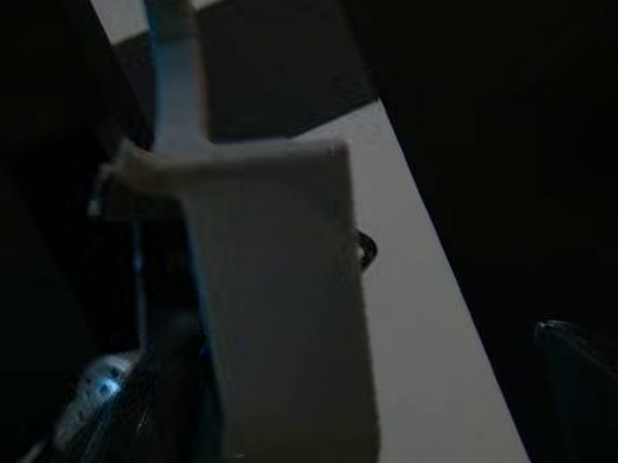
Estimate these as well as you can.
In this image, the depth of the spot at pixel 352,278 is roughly 8 centimetres.
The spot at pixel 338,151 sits 8 centimetres from the camera.
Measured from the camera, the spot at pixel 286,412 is 8 centimetres away.
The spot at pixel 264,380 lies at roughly 8 centimetres from the camera.
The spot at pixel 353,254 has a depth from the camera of 8 centimetres.
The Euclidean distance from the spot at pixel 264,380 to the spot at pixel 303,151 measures 3 centimetres.
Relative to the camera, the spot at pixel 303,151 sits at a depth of 8 centimetres.
